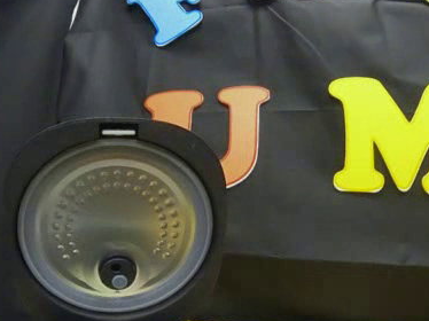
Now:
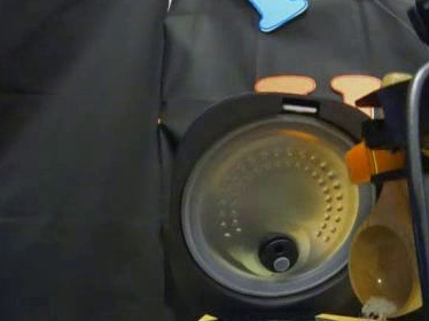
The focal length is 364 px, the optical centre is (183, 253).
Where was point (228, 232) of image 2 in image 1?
[66, 253]
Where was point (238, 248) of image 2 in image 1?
[78, 267]
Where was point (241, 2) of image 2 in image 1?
[140, 17]
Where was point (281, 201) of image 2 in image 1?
[115, 221]
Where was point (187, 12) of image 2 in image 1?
[88, 29]
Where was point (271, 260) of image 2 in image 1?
[109, 278]
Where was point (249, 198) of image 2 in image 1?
[83, 220]
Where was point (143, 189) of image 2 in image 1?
hidden
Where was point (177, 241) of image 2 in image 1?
[18, 264]
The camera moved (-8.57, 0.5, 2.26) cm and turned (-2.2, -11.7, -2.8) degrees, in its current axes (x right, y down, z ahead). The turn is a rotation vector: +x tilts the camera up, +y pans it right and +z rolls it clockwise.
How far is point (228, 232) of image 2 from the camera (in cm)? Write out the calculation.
Same point in image 1: (66, 253)
Lens distortion: too large to triangulate
Estimated depth: about 34.6 cm
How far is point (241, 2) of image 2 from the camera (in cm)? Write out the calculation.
Same point in image 1: (140, 17)
Lens distortion: too large to triangulate
Estimated depth: about 81.7 cm
